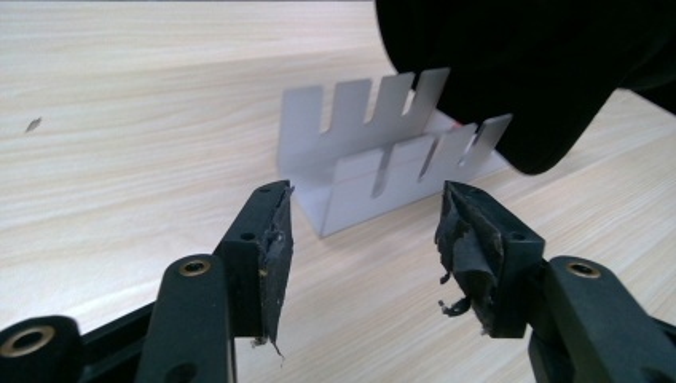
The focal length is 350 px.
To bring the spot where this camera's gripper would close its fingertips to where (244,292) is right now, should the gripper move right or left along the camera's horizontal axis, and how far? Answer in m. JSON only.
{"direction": "left", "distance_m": 0.030}

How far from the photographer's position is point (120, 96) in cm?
28.3

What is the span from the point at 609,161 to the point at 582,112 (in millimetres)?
220

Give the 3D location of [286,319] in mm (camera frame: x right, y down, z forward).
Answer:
(-28, 68, 185)

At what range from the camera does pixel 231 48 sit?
1.222ft

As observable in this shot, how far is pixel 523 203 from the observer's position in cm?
28.7

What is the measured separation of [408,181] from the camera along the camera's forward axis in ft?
0.760

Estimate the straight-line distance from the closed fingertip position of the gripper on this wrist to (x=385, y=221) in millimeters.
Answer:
134

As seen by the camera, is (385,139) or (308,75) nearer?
(385,139)

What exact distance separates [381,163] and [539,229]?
158mm

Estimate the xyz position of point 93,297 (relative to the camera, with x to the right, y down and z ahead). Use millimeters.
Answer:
(-124, 53, 173)

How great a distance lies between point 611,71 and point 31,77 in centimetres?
39.9

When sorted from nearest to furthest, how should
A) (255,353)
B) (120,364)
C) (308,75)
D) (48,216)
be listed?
(120,364) → (255,353) → (48,216) → (308,75)

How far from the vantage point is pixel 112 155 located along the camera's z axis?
238mm

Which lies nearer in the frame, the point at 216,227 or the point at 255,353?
the point at 255,353

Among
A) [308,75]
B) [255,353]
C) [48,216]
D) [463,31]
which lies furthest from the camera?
[308,75]

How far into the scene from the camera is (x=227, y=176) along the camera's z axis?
24.5 cm

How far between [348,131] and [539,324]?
0.204m

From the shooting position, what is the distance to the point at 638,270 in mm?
259

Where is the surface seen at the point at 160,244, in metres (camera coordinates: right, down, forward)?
(-0.103, 0.031, 0.200)

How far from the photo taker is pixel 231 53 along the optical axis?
365 millimetres

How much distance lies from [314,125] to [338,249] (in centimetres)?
8.5

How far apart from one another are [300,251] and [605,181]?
0.309m

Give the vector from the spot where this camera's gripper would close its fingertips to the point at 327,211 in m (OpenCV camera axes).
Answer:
(-0.016, 0.004, 0.091)

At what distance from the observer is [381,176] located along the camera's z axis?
20.8 cm

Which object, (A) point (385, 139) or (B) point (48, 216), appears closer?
(B) point (48, 216)

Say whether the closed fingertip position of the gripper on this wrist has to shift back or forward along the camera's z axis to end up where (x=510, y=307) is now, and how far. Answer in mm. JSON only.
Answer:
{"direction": "back", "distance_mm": 37}
